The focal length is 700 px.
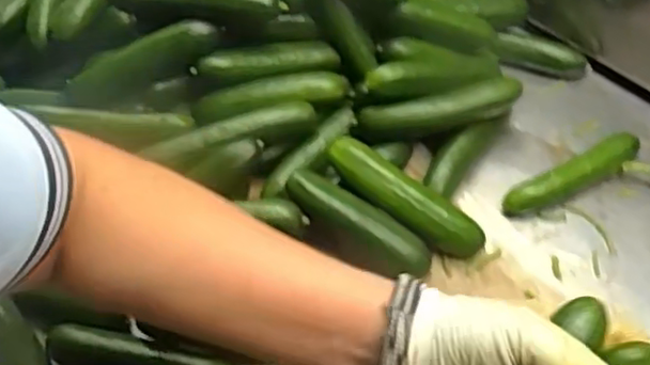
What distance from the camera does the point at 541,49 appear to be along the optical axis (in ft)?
2.067

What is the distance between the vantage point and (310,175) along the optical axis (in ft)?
1.727

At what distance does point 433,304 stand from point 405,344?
0.077 ft

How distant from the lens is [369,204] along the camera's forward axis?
520mm

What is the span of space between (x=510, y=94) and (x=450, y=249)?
0.139 metres

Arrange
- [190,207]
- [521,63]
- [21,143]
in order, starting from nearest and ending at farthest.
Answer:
[21,143], [190,207], [521,63]

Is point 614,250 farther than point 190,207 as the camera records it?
Yes

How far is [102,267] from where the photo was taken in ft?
1.208

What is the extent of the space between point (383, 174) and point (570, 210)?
6.48 inches

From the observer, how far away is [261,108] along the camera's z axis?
0.559 metres

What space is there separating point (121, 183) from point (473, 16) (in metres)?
0.377

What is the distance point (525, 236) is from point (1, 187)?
0.381 metres

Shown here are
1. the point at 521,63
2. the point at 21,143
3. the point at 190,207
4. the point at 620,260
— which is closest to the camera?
the point at 21,143

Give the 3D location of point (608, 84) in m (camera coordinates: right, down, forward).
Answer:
(0.260, -0.089, 0.624)

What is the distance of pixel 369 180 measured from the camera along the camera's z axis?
1.701ft

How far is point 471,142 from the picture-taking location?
575 millimetres

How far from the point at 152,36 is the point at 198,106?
6.6 cm

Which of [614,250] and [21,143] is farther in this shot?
[614,250]

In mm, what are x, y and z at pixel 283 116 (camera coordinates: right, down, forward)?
(-33, -52, 553)

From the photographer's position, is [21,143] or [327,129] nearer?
[21,143]

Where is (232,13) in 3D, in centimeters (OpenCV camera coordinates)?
(-7.3, -13.3, 54.9)

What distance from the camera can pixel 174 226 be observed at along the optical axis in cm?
36.0

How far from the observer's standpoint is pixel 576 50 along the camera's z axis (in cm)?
63.6
